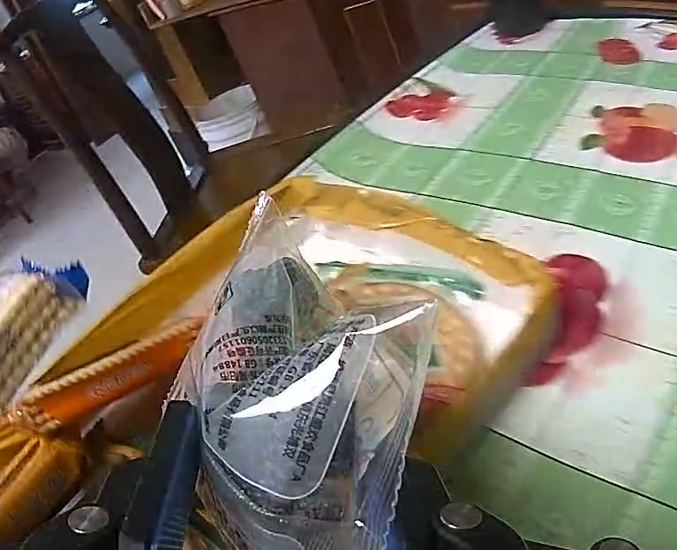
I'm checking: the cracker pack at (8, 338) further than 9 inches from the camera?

no

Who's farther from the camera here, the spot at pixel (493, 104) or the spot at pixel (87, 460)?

Between the spot at pixel (493, 104) and the spot at pixel (87, 460), the object deeper in the scene is the spot at pixel (493, 104).

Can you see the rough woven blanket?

no

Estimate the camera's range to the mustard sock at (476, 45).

I can't see the mustard sock here.

